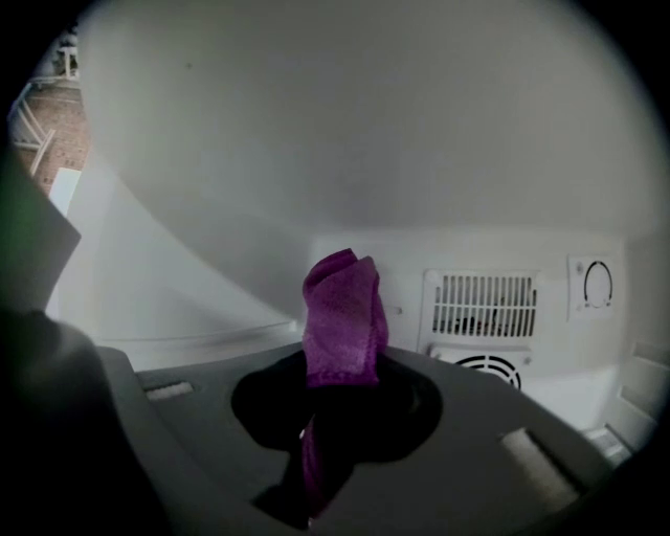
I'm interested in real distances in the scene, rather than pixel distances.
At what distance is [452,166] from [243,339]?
0.17 metres

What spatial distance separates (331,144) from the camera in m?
0.05

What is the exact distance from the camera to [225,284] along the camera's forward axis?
0.10 meters

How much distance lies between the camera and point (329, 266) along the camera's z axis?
0.352ft

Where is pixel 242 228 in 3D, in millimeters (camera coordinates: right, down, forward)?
(-73, -28, 108)

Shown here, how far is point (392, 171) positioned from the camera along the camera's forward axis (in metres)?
0.06

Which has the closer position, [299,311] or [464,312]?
[464,312]

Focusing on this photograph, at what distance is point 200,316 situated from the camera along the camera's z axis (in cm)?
8.5

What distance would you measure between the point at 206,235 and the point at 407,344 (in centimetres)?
16.6

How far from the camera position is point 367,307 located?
0.10 meters

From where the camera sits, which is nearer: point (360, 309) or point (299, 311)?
point (360, 309)

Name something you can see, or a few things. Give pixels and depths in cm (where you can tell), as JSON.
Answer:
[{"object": "white back wall", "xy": [315, 158], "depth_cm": 6.0}, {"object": "purple cloth", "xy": [340, 315], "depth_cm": 8.9}, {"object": "dial", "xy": [596, 286]}, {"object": "vent grille", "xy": [483, 307], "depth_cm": 9.0}]

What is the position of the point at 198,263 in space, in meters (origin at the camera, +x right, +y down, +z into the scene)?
(-0.092, -0.002, 0.084)

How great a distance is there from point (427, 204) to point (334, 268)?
0.07m

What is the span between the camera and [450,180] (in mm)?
61

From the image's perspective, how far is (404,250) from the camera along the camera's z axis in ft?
0.40

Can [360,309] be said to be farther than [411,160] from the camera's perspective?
Yes

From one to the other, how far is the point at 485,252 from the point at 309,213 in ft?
0.44
